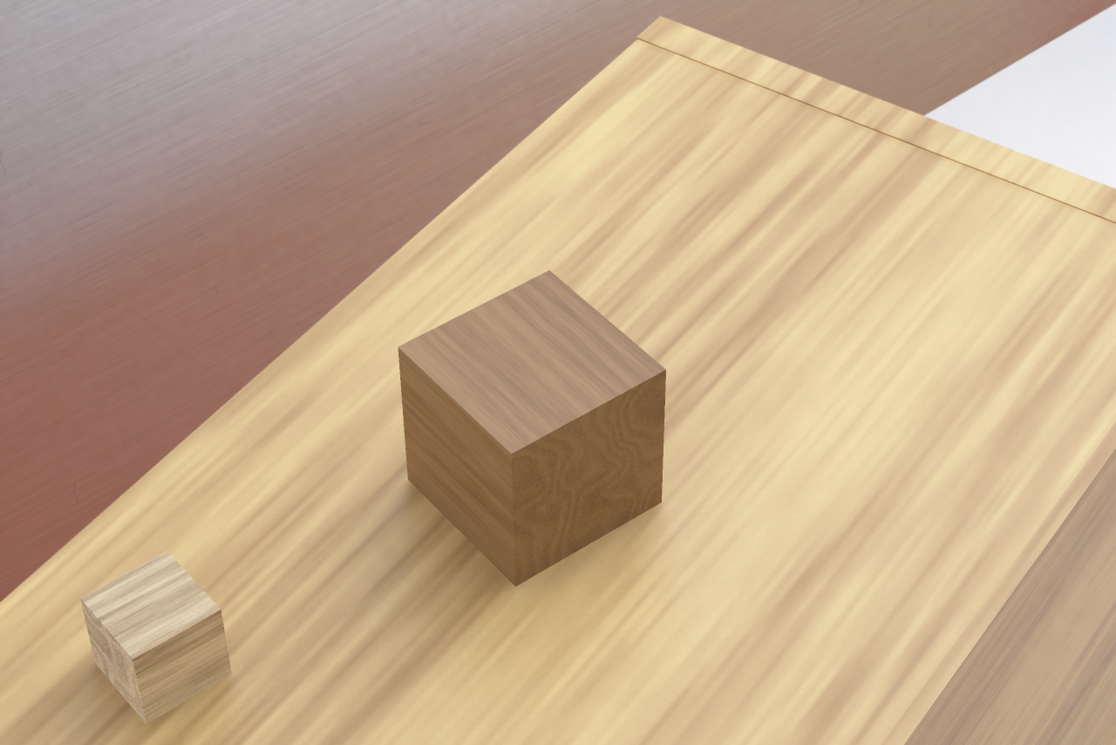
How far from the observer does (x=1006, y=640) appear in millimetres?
552

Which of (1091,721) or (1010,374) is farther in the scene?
(1091,721)

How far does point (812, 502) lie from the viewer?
558mm

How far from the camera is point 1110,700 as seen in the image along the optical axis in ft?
2.339

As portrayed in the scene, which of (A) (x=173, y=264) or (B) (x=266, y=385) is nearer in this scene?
(B) (x=266, y=385)

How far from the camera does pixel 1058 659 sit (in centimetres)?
61.7

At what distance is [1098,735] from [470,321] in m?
0.290

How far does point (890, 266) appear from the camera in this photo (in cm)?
62.2

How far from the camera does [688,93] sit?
0.680 meters

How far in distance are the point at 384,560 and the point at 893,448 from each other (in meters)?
0.130

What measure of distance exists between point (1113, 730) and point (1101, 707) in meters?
0.042

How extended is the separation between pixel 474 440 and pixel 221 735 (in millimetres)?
87

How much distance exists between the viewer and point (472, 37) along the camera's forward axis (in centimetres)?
112.6

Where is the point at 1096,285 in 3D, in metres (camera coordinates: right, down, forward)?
(0.145, -0.023, 0.616)

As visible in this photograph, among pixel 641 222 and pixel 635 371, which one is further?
pixel 641 222

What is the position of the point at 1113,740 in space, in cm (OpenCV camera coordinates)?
(18.2, 12.0, 74.9)

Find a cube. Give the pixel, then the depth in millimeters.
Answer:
(533, 425), 515 millimeters

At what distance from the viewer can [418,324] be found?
1.989 feet
